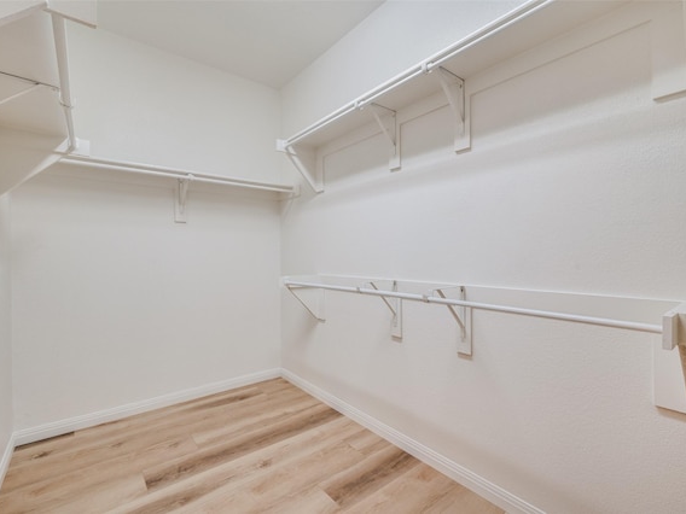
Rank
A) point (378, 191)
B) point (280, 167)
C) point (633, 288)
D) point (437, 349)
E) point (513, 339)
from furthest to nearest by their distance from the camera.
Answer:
point (280, 167), point (378, 191), point (437, 349), point (513, 339), point (633, 288)

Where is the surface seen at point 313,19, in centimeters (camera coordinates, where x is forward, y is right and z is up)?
(210, -19, 154)

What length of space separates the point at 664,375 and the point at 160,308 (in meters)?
2.71

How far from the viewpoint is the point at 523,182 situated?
1.35 metres

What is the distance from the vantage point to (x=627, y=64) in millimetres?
1092

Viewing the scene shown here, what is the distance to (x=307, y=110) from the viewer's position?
8.58 ft

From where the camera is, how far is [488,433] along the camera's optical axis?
145 centimetres

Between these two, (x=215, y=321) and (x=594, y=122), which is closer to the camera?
(x=594, y=122)

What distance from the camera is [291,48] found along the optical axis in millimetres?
2386

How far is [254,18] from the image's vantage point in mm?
2074

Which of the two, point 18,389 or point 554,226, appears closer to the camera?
point 554,226

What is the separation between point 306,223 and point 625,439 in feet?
7.16

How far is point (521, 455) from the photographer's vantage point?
4.40 feet

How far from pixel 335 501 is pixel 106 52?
3.02 m

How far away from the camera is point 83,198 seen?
210 centimetres

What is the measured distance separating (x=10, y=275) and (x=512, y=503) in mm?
2845

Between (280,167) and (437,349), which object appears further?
(280,167)

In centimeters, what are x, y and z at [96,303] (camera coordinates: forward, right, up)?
(213, -164, -31)

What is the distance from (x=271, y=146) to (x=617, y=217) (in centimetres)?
255

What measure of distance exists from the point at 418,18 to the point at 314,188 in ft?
4.05

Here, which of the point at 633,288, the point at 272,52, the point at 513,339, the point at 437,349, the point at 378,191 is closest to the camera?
the point at 633,288

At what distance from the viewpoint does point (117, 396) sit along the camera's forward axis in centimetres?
221

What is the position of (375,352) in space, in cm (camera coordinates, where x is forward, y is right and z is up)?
(203, 20, -60)
